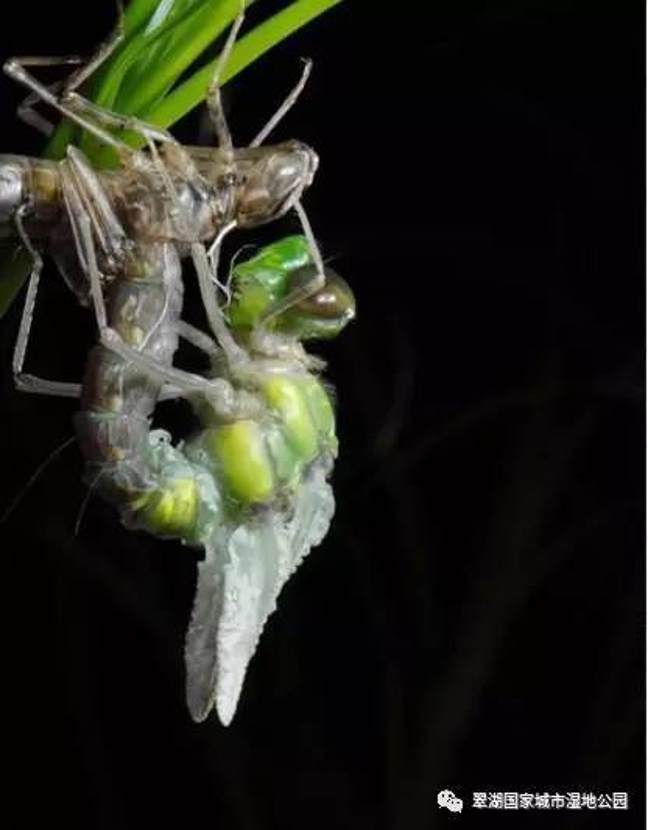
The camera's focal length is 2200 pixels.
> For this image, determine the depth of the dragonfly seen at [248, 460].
0.144 m
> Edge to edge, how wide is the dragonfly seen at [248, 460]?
0.012 m
